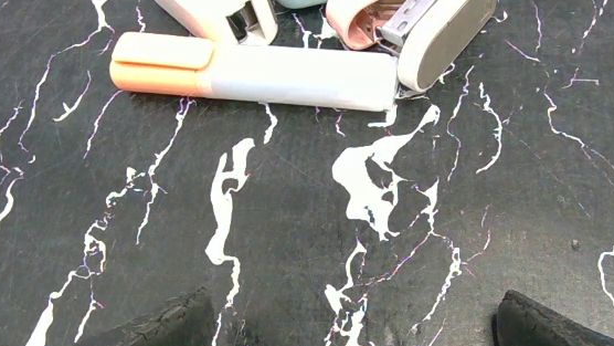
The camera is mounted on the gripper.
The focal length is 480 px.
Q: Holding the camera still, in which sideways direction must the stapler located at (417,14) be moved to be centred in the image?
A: Left
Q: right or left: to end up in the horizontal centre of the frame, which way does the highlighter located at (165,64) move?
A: Right
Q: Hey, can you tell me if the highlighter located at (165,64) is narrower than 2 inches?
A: Yes
